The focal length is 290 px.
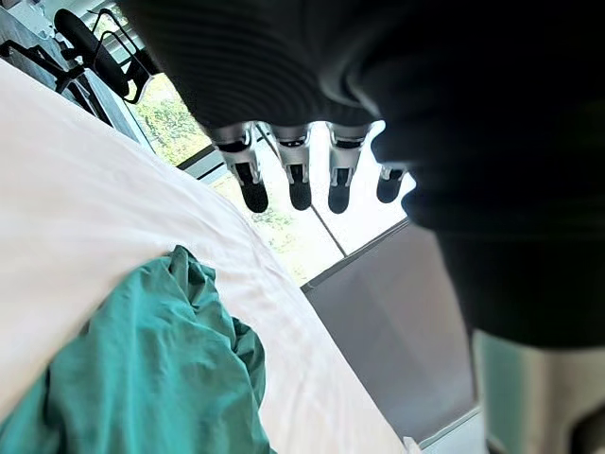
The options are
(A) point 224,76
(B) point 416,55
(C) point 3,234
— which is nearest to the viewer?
(B) point 416,55

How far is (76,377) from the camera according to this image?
14.9 cm

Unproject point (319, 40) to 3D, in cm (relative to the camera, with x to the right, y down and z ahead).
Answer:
(0.2, -3.8, 5.6)

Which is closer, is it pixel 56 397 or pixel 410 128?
pixel 410 128

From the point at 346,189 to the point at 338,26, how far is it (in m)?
0.135

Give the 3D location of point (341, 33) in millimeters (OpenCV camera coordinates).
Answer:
(6, -37, 52)

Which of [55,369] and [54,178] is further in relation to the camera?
[54,178]

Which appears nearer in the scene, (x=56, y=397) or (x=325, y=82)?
(x=325, y=82)

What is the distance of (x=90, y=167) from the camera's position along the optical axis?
0.340 metres

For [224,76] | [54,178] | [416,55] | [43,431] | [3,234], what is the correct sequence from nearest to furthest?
[416,55]
[224,76]
[43,431]
[3,234]
[54,178]

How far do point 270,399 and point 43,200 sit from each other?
0.336 meters

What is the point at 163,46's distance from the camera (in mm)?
69

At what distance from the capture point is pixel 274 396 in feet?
1.309

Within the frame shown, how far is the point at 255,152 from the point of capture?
5.87 inches

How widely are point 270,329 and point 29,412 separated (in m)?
0.423

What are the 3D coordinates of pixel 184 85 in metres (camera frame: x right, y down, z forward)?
(-0.035, -0.041, 0.079)

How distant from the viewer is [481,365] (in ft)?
0.213

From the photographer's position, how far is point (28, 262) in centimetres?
18.7

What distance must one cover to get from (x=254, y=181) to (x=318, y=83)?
10.2 cm

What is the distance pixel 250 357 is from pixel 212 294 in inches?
3.61

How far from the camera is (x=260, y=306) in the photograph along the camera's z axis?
0.558 meters

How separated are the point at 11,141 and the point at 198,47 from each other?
0.297m

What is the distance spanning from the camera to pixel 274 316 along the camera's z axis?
1.937 feet
